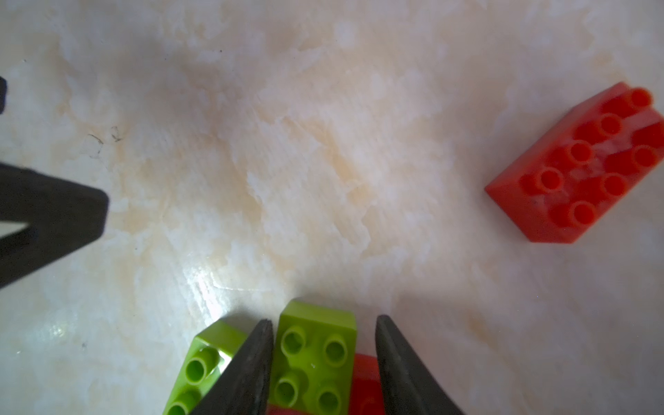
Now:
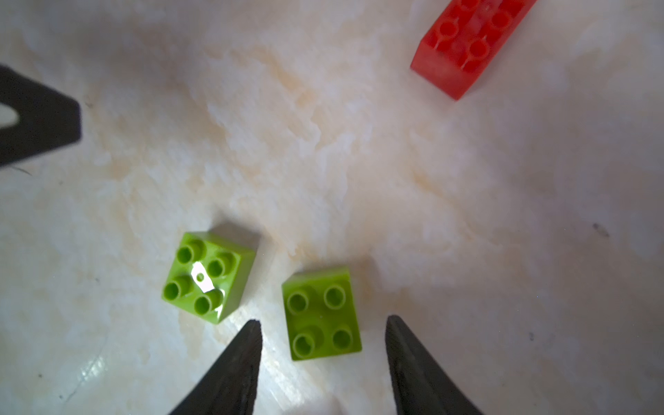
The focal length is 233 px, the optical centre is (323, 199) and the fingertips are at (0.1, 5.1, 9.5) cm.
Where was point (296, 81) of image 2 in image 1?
[352, 172]
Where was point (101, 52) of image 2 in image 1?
[141, 81]
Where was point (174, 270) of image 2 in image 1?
[180, 385]
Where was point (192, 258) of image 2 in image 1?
[203, 375]
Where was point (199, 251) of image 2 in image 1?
[212, 364]
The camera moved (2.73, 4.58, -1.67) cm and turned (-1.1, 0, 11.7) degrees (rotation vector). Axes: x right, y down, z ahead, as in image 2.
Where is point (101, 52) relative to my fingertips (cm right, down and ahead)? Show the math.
Match in image 1: (141, 81)
Lens distortion: small
With the camera's turn undone = (141, 81) rotated by (1.1, 0, -11.7) degrees = (119, 115)
Disparity in y = 115 - 52 = 63 px
Pixels from centre = 115 - 199 = -84 px
Depth = (focal length · move down - pixels from centre · move ahead) / disparity = (233 · 4.58 - (-84) · (-1.67)) / 63 = (1067.14 - 140.28) / 63 = 926.86 / 63 = 14.7 cm
Right of the camera ≈ -14.1 cm
Down from the camera ≈ -8.7 cm
From the fingertips = (right, down, depth) - fingertips = (-14.1, -8.7, 14.7) - (0.1, 5.1, 9.5) = (-14.2, -13.8, 5.2) cm
Between the fingers? no
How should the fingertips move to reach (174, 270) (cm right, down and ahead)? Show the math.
Match in image 1: (180, 385)
Lens distortion: small
With the camera's turn undone = (180, 385) rotated by (1.1, 0, -11.7) degrees = (222, 402)
Disparity in y = 402 - 270 = 132 px
Pixels from centre = 402 - 199 = 203 px
Depth = (focal length · move down - pixels from centre · move ahead) / disparity = (233 · 4.58 - 203 · (-1.67)) / 132 = (1067.14 - (-339.01)) / 132 = 1406.15 / 132 = 10.7 cm
Right of the camera ≈ -6.8 cm
Down from the camera ≈ 3.0 cm
From the fingertips = (right, down, depth) - fingertips = (-6.8, 3.0, 10.7) - (0.1, 5.1, 9.5) = (-6.9, -2.1, 1.2) cm
Between the fingers? no
